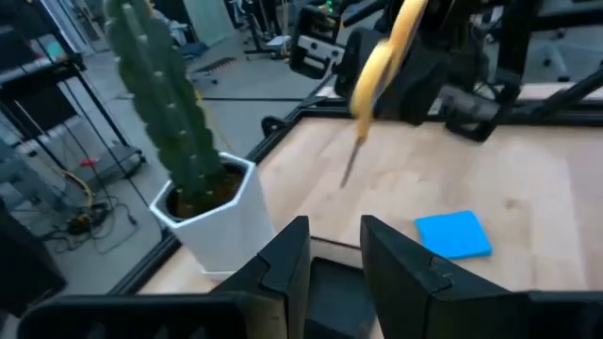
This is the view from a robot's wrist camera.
Operator: In 3D, how far are the fingertips from the yellow-handled scissors @ <378, 65>? Measure in cm. Return JSON.
Robot: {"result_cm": 10.2}
